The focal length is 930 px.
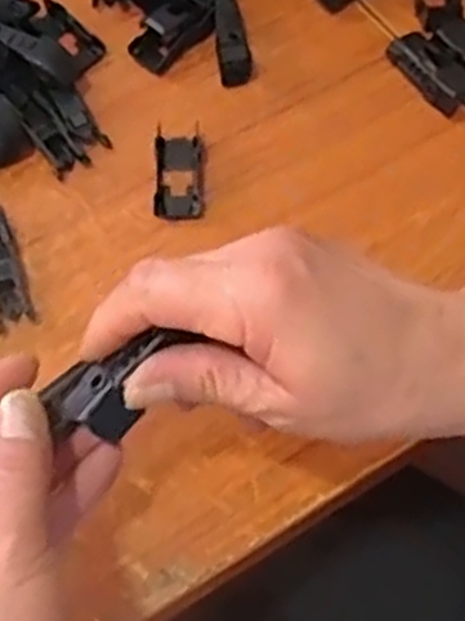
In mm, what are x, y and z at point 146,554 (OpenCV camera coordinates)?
(-36, 101, 395)

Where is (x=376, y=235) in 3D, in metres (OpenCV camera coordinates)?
(0.072, -0.038, 0.467)

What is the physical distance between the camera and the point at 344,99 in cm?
51.0

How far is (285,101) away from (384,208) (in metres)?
0.085

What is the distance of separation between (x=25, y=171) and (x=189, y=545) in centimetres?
21.3

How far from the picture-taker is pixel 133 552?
0.396 meters

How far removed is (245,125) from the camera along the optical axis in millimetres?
495

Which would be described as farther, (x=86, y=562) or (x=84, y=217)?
(x=84, y=217)

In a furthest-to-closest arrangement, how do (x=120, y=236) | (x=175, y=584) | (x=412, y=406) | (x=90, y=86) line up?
(x=90, y=86) → (x=120, y=236) → (x=175, y=584) → (x=412, y=406)

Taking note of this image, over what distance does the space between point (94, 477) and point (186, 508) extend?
67mm

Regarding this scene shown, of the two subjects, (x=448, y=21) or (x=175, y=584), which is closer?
(x=175, y=584)

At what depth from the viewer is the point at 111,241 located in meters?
0.463

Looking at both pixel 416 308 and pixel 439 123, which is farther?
pixel 439 123

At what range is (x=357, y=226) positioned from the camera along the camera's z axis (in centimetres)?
47.0

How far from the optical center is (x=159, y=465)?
1.355 ft

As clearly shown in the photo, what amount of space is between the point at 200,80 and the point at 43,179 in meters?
0.106

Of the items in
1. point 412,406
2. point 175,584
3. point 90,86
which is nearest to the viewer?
point 412,406

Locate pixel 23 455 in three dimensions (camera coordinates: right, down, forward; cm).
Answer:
(-7.2, 5.0, 32.1)

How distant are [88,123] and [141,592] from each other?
0.783ft

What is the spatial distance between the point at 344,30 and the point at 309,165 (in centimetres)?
10.1

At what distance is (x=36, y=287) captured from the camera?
0.456 meters

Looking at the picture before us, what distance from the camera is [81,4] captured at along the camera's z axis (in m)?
0.539

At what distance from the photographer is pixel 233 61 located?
1.653 ft
